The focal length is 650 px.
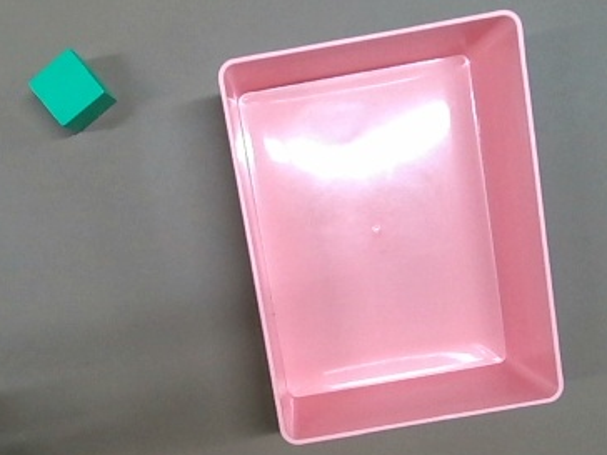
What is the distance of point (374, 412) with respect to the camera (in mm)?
567

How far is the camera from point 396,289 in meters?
0.633

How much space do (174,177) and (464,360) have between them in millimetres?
335

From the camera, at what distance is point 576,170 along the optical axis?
637mm

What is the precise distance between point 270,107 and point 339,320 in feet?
0.702

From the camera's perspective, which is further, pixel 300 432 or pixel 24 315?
pixel 24 315

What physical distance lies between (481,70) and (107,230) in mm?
377

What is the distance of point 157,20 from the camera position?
2.006 feet

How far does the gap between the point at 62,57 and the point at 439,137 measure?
349mm

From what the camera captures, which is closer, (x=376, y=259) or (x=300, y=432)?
(x=300, y=432)

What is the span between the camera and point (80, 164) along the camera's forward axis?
0.613m

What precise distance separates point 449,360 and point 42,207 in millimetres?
425

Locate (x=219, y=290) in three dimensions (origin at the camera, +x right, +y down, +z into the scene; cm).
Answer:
(-8.3, 6.2, 62.4)

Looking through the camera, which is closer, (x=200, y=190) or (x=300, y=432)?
(x=300, y=432)

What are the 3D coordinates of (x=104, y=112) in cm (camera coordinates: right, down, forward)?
(-18.9, -10.8, 61.0)

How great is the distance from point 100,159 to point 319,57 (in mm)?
228

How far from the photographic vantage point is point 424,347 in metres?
0.637

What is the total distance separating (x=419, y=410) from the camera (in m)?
0.559

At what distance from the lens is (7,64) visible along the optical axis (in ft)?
1.985

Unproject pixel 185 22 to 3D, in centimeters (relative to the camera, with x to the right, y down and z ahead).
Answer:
(-11.0, -18.9, 61.3)

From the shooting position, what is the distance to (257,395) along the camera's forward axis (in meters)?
0.630
